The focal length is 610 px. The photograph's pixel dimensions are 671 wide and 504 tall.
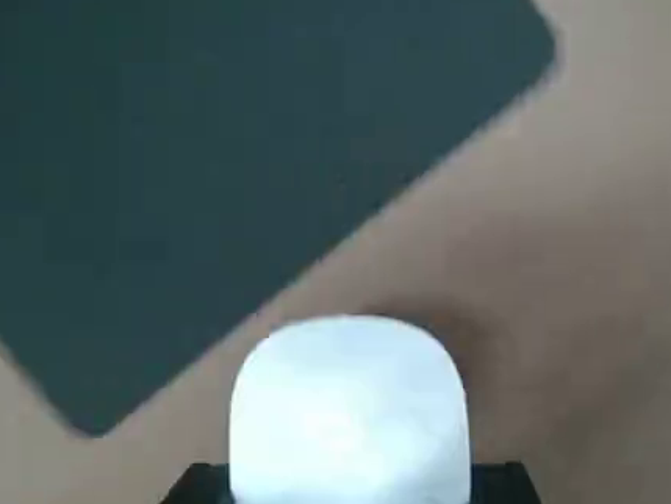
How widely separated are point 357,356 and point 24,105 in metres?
0.15

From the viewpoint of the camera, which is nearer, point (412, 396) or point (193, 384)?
point (412, 396)

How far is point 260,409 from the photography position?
13.1 cm

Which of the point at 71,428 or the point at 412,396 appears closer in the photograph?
the point at 412,396

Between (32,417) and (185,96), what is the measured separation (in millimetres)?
130

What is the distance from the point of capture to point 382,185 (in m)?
0.18

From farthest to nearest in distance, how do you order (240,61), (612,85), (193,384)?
(193,384) > (240,61) > (612,85)

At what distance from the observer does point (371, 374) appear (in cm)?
12.8

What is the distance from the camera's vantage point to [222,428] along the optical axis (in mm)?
210

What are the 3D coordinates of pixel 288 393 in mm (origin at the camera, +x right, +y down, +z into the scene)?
(-10, 30, 130)

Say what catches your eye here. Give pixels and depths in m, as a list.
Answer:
- white mouse (348,437): 0.127 m

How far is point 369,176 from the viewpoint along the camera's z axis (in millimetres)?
185

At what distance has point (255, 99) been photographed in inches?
7.51

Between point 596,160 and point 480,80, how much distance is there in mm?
41

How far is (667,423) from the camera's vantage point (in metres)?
0.17

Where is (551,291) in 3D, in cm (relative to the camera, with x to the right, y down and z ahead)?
(6.5, 1.2, 17.7)

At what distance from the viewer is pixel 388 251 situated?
18.8 centimetres

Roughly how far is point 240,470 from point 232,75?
11.8 centimetres
